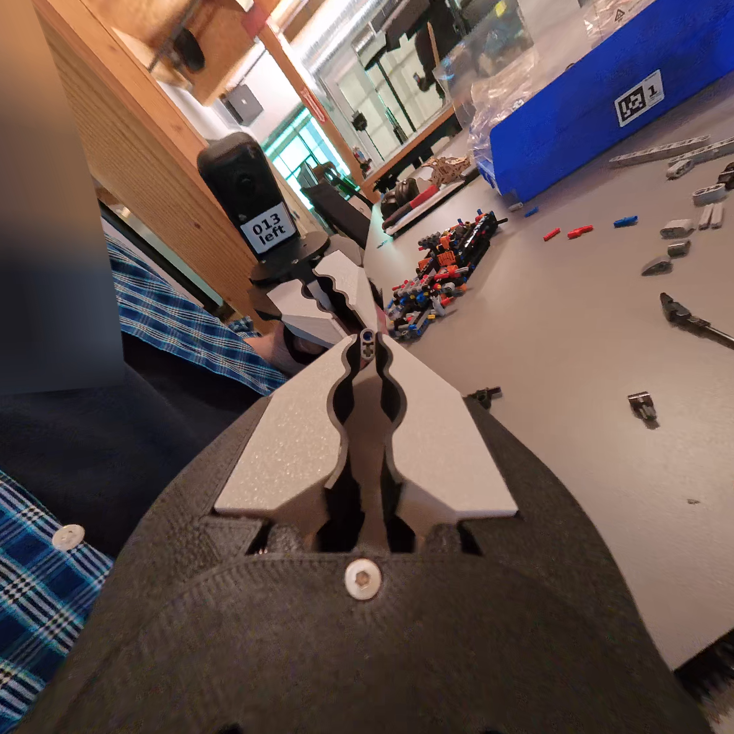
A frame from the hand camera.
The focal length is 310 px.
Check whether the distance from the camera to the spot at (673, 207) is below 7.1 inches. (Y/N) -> N.
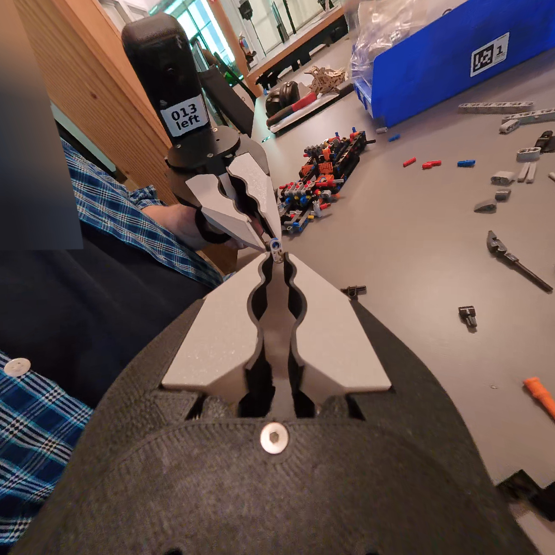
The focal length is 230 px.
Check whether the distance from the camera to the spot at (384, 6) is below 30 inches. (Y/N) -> Y.
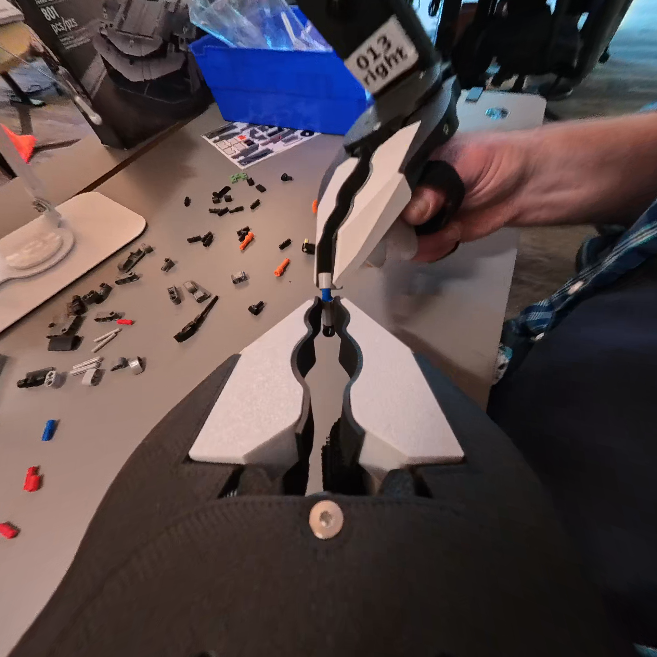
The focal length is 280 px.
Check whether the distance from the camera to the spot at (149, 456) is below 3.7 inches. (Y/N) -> Y.
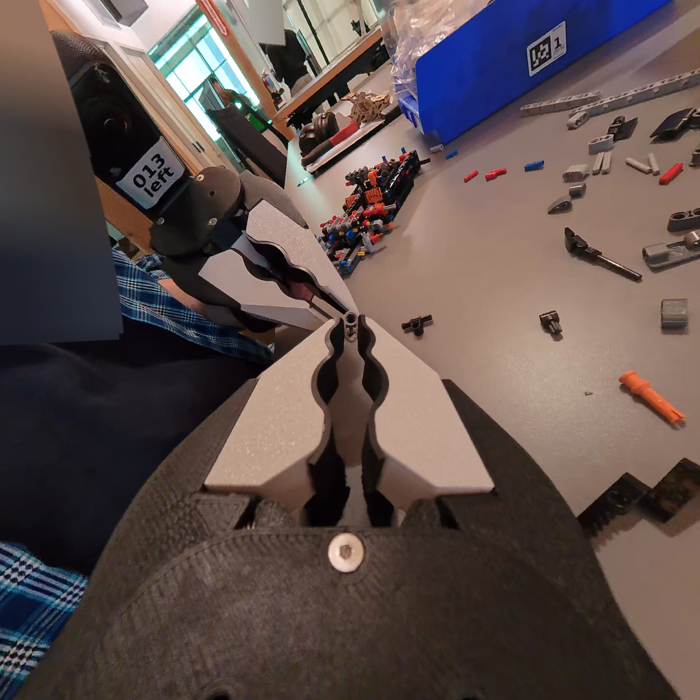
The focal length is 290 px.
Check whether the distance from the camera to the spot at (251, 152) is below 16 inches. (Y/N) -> N.
